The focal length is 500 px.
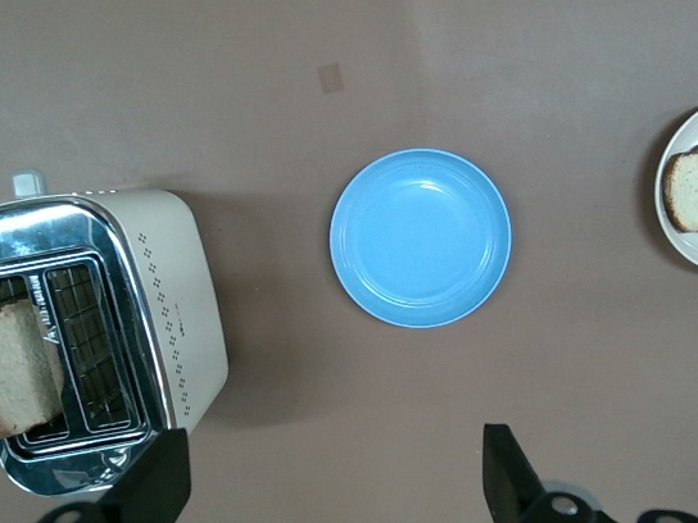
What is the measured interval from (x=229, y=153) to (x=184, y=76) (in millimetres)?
95

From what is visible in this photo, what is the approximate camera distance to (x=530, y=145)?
21.32 inches

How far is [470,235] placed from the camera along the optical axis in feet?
1.81

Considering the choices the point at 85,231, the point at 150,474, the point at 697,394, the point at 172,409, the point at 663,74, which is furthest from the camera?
the point at 697,394

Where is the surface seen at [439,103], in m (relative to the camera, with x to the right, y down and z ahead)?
(0.099, -0.174, 0.538)

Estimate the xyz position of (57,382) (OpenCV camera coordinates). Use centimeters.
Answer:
(-23.8, 9.9, 41.7)

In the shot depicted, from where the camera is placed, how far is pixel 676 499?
1.998 ft

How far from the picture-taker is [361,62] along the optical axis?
533 millimetres

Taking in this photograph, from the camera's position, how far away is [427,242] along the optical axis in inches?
21.92

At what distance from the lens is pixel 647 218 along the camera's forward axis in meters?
0.55

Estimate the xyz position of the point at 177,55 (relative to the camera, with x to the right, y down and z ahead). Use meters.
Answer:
(-0.186, -0.224, 0.539)

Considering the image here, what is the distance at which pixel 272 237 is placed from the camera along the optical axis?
570 mm

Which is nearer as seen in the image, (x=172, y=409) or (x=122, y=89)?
(x=172, y=409)

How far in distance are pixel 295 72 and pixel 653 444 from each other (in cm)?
61.5

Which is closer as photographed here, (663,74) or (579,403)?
(663,74)

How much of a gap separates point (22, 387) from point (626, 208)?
24.15 inches

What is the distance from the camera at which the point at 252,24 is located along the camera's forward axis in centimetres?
53.1

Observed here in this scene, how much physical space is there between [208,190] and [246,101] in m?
0.11

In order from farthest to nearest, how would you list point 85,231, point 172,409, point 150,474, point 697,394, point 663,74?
point 697,394, point 663,74, point 172,409, point 85,231, point 150,474

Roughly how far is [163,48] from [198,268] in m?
0.24

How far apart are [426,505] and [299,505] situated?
159 mm

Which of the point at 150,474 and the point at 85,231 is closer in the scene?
the point at 150,474

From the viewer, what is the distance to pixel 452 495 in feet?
2.03
